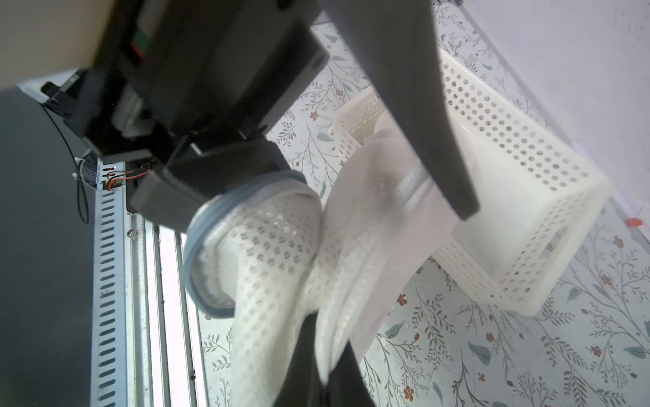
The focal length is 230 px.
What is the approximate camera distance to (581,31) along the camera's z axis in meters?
0.424

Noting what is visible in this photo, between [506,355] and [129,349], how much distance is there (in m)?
0.505

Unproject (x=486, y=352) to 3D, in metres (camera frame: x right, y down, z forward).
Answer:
(0.228, 0.198, 0.314)

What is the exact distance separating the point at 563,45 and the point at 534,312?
51.2 cm

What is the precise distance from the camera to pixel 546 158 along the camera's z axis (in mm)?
369

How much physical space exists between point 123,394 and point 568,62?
893mm

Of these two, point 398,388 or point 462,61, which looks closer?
point 398,388

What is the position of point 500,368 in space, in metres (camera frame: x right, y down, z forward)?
(0.242, 0.214, 0.308)

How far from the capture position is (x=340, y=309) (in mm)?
73

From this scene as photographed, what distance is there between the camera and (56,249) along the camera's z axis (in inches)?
12.94

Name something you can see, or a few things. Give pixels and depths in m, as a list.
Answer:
- zipper [190,268]: 0.085 m
- laundry bag [267,253]: 0.080 m

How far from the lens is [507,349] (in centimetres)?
31.7

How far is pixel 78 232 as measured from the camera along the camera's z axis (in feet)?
1.110

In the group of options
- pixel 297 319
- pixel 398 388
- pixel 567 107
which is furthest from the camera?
pixel 567 107

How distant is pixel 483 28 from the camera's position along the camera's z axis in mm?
579

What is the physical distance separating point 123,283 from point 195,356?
0.467 feet

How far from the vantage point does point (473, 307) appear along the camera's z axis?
334 millimetres

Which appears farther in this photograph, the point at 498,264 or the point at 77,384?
the point at 498,264
